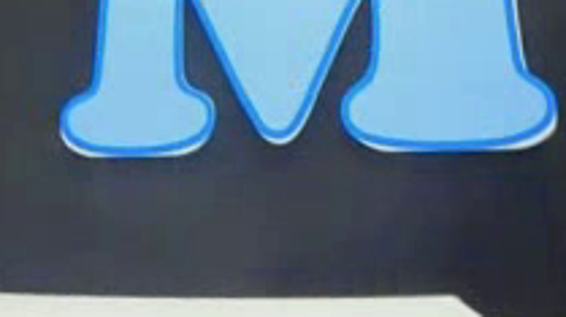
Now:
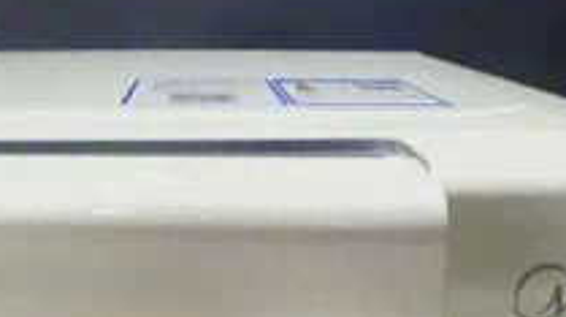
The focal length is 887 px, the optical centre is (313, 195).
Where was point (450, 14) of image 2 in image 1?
[485, 247]
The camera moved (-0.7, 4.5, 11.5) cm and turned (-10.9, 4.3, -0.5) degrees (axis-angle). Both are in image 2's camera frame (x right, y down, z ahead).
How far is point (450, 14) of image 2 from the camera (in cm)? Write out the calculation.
Same point in image 1: (485, 247)
Lens distortion: too large to triangulate
Depth ≈ 50.5 cm
